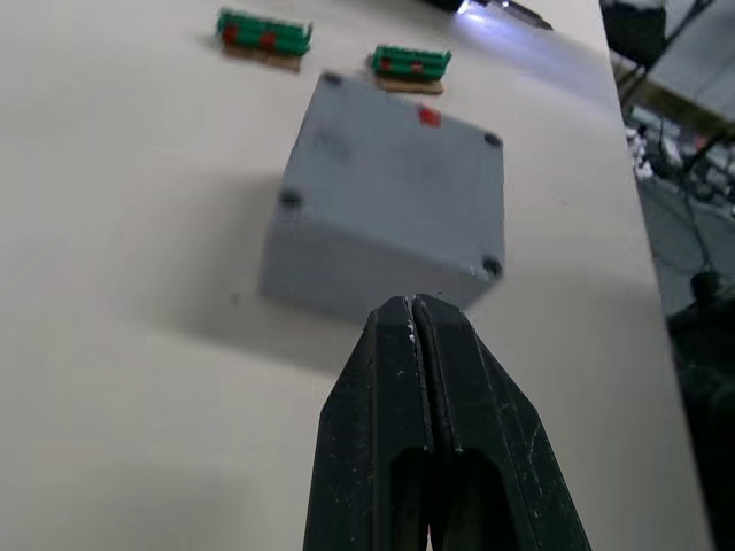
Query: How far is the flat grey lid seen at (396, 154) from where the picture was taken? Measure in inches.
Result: 5.7 inches.
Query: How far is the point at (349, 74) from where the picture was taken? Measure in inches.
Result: 9.5 inches.
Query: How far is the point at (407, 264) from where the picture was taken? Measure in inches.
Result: 5.2 inches.
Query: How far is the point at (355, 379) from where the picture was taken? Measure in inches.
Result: 2.8 inches.
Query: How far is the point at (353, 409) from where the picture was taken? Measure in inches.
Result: 2.6 inches.
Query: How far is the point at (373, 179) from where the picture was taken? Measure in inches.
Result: 5.4 inches.
